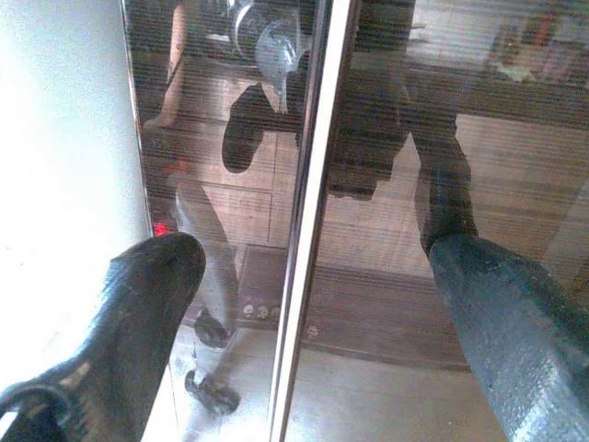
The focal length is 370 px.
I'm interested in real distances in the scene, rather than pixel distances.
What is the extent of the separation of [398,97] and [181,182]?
63 mm

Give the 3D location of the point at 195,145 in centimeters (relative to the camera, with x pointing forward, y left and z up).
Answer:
(10.3, 2.8, 2.0)

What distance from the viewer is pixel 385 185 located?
98 mm

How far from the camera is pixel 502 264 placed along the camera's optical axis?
7.1 cm

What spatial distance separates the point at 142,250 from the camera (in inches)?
2.98

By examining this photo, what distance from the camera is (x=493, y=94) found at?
0.267 ft

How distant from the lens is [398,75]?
0.082 metres

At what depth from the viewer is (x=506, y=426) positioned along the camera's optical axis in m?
0.066

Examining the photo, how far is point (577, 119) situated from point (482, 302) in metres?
0.050

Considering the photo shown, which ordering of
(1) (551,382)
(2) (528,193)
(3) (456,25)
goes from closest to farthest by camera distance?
(1) (551,382), (3) (456,25), (2) (528,193)

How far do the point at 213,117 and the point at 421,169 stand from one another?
5.4 cm

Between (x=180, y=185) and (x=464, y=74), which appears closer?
(x=464, y=74)

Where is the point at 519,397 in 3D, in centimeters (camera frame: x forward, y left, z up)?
(6.1, -3.7, -3.0)

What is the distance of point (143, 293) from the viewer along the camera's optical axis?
6.5 centimetres

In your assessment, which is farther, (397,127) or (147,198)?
(147,198)

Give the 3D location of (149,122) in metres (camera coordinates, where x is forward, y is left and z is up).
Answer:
(0.097, 0.039, 0.025)

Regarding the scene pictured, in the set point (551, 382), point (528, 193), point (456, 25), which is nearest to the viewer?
point (551, 382)

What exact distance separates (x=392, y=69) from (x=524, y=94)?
3.0 centimetres

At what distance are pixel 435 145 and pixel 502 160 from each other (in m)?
0.020

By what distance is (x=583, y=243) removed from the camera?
0.335 feet

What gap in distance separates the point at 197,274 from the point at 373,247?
5.0 cm

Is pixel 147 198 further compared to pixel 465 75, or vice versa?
pixel 147 198

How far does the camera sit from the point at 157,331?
72 millimetres
